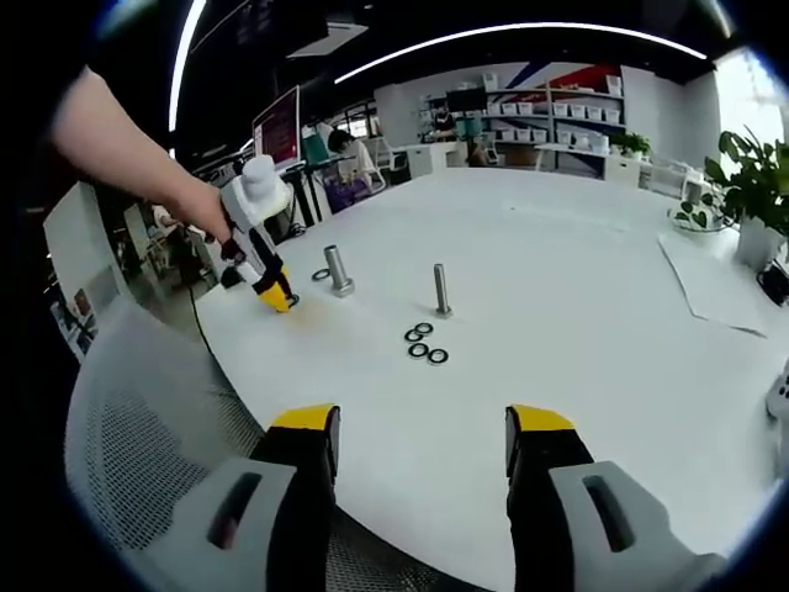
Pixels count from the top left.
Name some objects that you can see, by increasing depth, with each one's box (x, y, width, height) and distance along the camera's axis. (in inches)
- black rubber ring: [408, 343, 21, 16], 9.7 in
- silver metal bolt: [434, 264, 18, 54], 11.0 in
- silver metal bolt: [324, 245, 31, 52], 13.8 in
- computer monitor: [253, 86, 48, 84], 25.3 in

